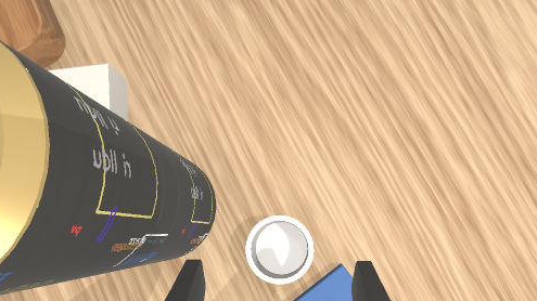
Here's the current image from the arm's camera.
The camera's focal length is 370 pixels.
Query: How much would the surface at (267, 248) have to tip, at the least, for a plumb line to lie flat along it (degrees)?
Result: ~90°
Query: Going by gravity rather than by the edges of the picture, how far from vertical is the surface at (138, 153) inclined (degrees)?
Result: ~0°
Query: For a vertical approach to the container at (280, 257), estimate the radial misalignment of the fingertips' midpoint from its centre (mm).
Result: ~7 millimetres
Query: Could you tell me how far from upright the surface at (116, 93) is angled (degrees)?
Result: ~0°
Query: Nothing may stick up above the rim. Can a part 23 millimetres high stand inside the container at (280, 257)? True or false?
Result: false
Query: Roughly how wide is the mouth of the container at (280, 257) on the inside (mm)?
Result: ~26 millimetres
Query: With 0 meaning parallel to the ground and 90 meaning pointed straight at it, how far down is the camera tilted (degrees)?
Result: ~76°
